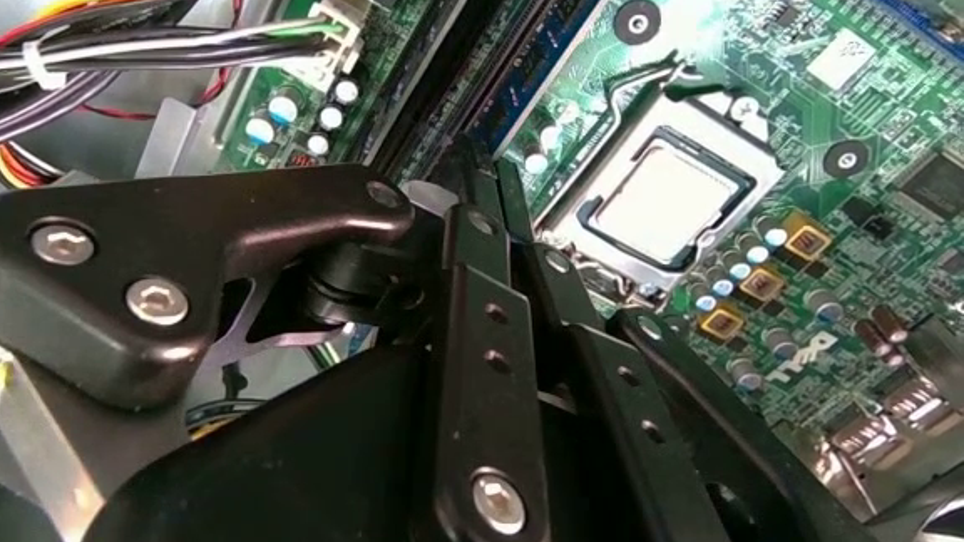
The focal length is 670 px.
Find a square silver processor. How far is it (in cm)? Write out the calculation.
Pixel: (671, 179)
Endpoints: (601, 263), (729, 115)
Size in the image = sqrt((729 - 601)**2 + (263 - 115)**2) = 196 px
True size ~ 5.6 cm
Depth = focal length * true size / size in the image = 670 * 5.6 / 196 = 19.1 cm
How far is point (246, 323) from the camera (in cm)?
10.7
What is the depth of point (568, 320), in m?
0.11
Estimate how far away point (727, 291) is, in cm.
20.5
